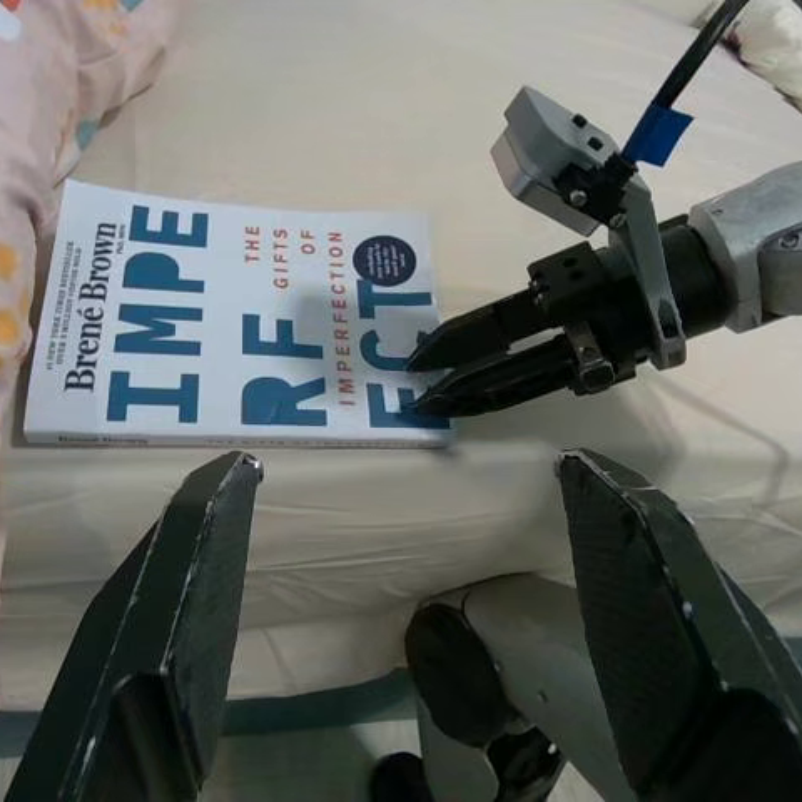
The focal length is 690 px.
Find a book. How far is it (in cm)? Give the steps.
Position in the image: (204, 324)
Endpoints: (41, 312), (437, 315)
Size in pixels = sqrt((437 - 41)^2 + (315 - 312)^2) = 396 px
Actual size: about 18.9 cm
Depth = focal length * actual size / size in pixels = 690 * 18.9 / 396 = 32.9 cm
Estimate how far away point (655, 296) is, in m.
0.261
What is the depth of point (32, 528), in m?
0.279
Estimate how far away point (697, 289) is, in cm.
27.8
